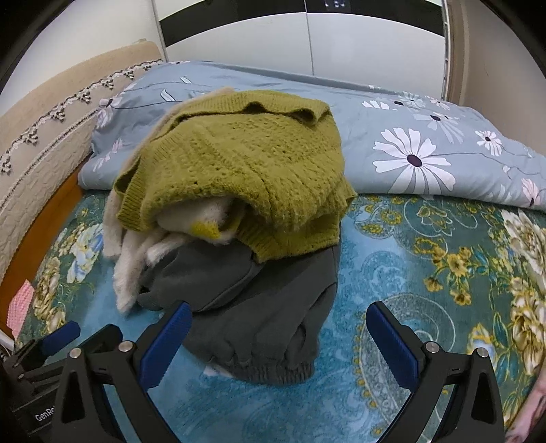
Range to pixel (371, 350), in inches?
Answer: Somewhere near 8.0 inches.
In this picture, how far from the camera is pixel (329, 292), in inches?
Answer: It's 8.2 inches away.
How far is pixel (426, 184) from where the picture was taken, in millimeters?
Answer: It's roughly 311 millimeters from the lens.
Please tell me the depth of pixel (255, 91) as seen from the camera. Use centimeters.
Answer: 24.0 centimeters from the camera.
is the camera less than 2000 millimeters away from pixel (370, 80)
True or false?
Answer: True.
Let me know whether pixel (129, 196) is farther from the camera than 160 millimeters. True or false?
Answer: True.
